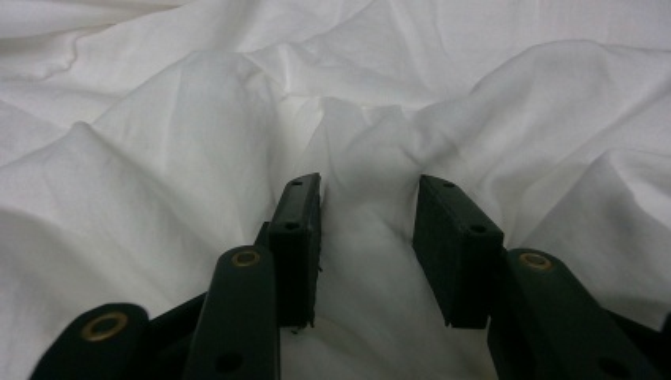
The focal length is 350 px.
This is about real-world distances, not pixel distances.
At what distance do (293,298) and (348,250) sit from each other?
34 mm

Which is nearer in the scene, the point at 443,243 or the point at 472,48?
the point at 443,243

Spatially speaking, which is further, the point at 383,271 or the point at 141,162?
the point at 141,162

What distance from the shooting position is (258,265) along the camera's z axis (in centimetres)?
6.9

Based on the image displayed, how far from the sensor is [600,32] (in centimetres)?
16.7

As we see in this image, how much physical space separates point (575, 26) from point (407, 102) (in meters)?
0.10

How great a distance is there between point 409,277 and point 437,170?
0.04 m

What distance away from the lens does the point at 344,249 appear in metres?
0.11

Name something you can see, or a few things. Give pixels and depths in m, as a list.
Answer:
- cloth [367,135]: 0.130 m

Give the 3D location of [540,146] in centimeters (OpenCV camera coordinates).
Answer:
(7.6, -1.6, 12.7)

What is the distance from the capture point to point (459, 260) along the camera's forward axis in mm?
74

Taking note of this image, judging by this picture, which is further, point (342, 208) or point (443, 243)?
point (342, 208)

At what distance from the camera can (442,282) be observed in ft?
0.27

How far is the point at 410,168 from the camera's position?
0.12 meters

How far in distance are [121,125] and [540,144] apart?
0.536 ft

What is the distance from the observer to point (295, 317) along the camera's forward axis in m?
0.08

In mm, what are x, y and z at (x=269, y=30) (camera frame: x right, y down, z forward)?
(-34, -84, 181)

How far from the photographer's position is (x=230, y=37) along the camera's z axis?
18.0cm
